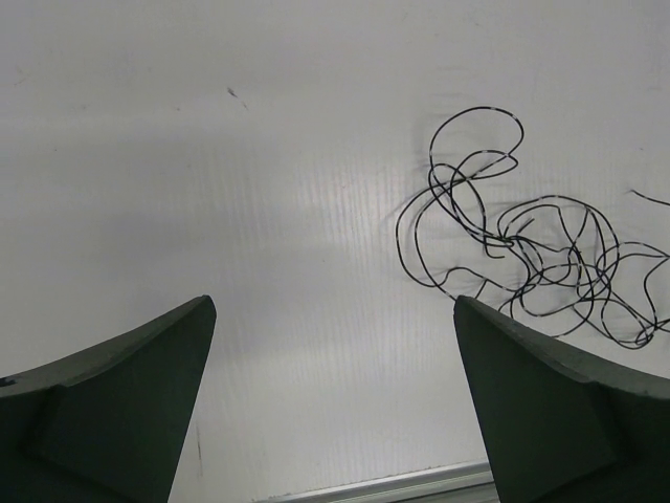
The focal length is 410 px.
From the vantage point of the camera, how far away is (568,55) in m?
0.271

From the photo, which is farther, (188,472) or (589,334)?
(589,334)

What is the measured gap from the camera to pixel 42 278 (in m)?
0.245

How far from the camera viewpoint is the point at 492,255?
0.285 m

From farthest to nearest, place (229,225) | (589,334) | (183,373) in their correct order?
1. (589,334)
2. (229,225)
3. (183,373)

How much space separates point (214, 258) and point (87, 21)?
0.149 m

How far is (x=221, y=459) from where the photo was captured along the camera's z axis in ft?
0.914

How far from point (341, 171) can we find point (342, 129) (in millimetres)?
26

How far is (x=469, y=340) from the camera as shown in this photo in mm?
132

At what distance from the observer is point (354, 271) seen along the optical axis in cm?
27.2

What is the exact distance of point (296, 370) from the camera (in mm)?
276

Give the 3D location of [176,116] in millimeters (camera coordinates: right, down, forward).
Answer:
(-87, -86, 242)

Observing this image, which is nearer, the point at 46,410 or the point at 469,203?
the point at 46,410

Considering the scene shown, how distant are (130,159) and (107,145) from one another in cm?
1.5

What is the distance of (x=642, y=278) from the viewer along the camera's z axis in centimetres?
30.7

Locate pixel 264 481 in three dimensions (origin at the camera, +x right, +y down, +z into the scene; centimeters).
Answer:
(-4.2, 15.3, 28.5)

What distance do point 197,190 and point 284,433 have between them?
0.172 m

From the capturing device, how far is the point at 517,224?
284 mm

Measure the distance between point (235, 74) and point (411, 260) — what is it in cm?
16.1

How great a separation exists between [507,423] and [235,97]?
0.733 feet

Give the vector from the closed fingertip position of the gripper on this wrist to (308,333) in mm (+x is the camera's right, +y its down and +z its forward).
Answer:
(-9, 31, 124)

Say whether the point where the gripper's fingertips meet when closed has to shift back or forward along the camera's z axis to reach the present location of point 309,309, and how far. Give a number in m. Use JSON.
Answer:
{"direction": "forward", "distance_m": 0.122}

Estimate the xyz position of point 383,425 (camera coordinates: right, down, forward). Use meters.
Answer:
(0.043, 0.118, 0.292)

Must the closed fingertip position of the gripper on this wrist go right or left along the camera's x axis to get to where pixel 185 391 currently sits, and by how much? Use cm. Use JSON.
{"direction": "left", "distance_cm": 4.0}

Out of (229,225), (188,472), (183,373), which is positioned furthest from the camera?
(188,472)

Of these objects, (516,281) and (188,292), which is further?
(516,281)

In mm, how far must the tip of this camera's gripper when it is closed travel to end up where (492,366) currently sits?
62
